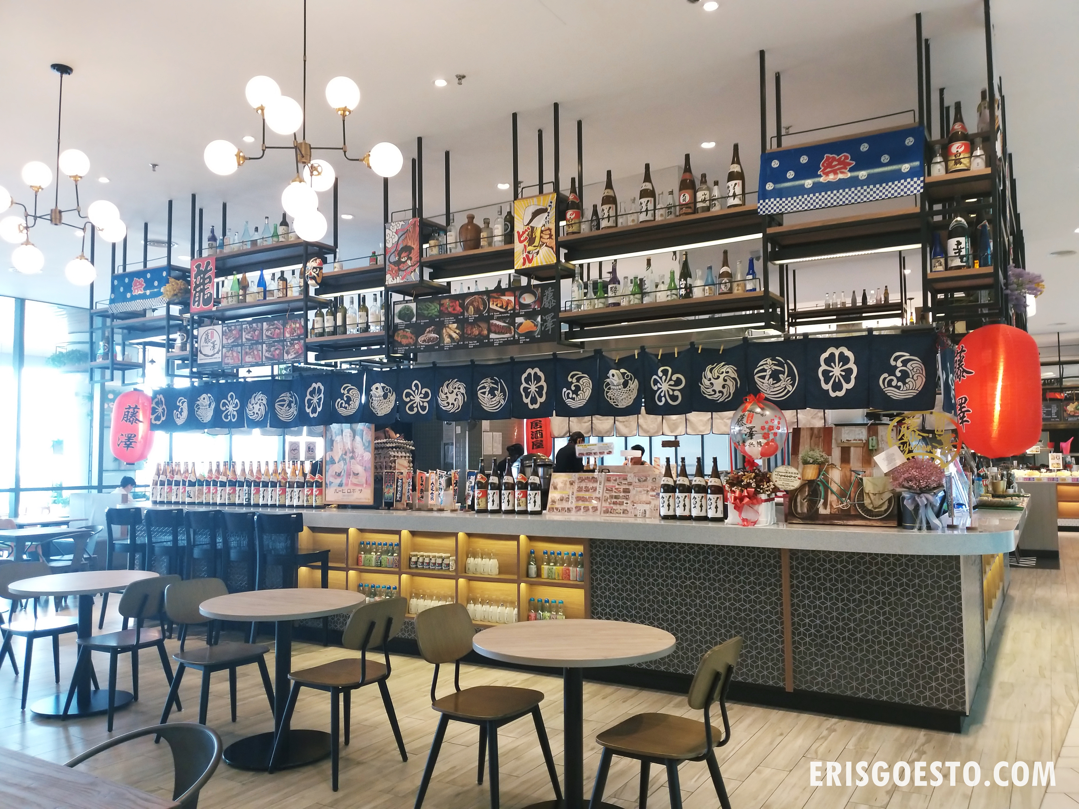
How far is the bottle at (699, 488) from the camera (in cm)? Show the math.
Opposite edges: (699, 457), (699, 520)
True size ≈ 39.7 cm
Size in pixels = 520 - 457 = 63 px
Focal length ≈ 810 px
Distance = focal length · true size / size in pixels = 810 · 39.7 / 63 = 510.4 cm
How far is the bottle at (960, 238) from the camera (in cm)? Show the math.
Opposite edges: (958, 215), (961, 268)
True size ≈ 27.1 cm
Size in pixels = √((961 - 958)² + (268 - 215)²) = 53 px
Distance = focal length · true size / size in pixels = 810 · 27.1 / 53 = 414.2 cm
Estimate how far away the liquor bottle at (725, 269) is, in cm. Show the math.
Opposite edges: (725, 249), (725, 293)
True size ≈ 26.6 cm
Size in pixels = 293 - 249 = 44 px
Distance = focal length · true size / size in pixels = 810 · 26.6 / 44 = 489.7 cm
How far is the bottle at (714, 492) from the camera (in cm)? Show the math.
Opposite edges: (715, 456), (716, 521)
True size ≈ 41.0 cm
Size in pixels = √((716 - 715)² + (521 - 456)²) = 65 px
Distance = focal length · true size / size in pixels = 810 · 41.0 / 65 = 510.9 cm
